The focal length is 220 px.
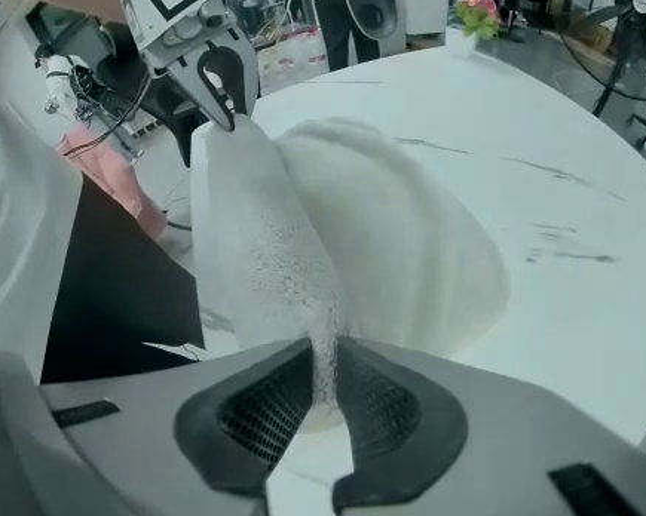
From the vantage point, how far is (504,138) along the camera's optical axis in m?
0.218

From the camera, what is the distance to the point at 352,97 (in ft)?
1.024

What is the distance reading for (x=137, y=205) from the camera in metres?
0.845

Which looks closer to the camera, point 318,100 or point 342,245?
point 342,245

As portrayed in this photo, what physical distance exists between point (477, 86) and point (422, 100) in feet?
0.425

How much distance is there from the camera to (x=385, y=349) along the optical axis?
3.99 inches

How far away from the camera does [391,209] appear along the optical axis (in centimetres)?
20.4

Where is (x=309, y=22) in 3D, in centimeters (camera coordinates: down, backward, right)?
(-267.6, -175.8, -17.8)

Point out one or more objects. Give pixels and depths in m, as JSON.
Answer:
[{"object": "cloth", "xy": [361, 224], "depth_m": 0.203}]

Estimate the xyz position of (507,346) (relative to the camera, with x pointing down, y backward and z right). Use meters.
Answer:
(0.070, -0.136, 0.135)

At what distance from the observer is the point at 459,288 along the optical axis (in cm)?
16.2

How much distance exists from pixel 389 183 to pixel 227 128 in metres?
0.192

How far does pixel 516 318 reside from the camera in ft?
0.465

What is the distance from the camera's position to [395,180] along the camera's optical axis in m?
0.220

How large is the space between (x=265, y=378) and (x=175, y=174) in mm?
2092

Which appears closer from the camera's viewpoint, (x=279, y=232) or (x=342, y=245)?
(x=279, y=232)

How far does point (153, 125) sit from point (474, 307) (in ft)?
11.835

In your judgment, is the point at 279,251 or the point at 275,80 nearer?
the point at 279,251
